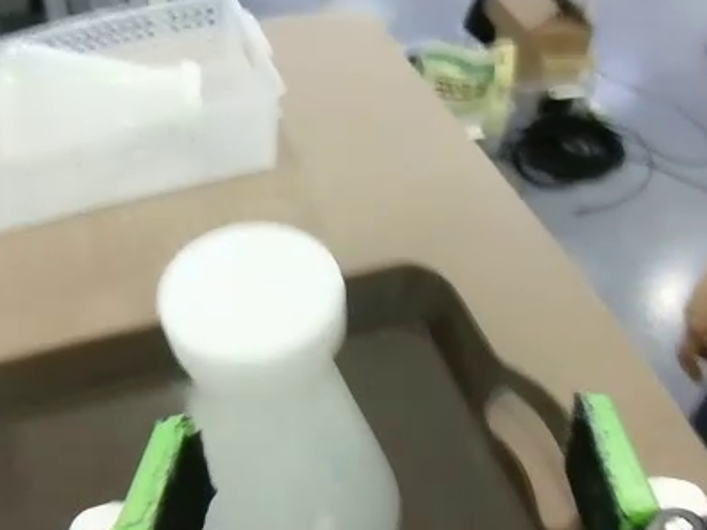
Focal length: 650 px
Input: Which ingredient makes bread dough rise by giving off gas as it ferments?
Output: Yeast
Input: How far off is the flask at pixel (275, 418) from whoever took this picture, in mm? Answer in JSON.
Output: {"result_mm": 182}
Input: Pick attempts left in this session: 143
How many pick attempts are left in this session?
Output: 143 pick attempts
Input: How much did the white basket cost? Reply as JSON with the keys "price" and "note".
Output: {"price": null, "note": "The photo can't show what the basket cost."}
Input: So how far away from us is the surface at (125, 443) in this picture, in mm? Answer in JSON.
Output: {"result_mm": 329}
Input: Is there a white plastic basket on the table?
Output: Yes, there is a white basket on the table.
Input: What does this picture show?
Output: A gripper with bright green fingertips is close to a white bottle-shaped object over a dark brown tray on a table, with a white basket nearby and a coil of black cable on the floor.
